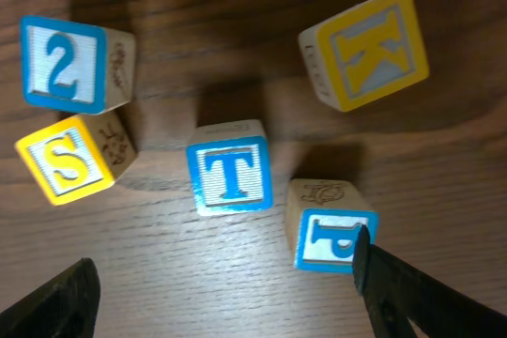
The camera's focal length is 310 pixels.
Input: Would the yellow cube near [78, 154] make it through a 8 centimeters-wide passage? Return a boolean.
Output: true
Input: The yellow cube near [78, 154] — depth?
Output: 4.5 inches
